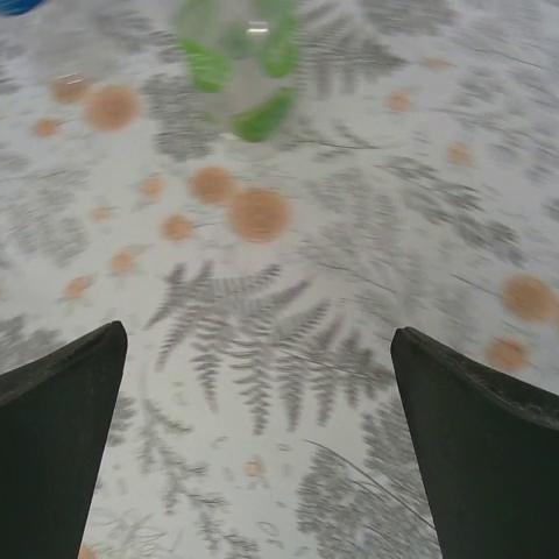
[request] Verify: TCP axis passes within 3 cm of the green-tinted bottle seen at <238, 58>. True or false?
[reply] true
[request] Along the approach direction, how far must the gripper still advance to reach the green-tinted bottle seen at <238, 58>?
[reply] approx. 21.5 cm
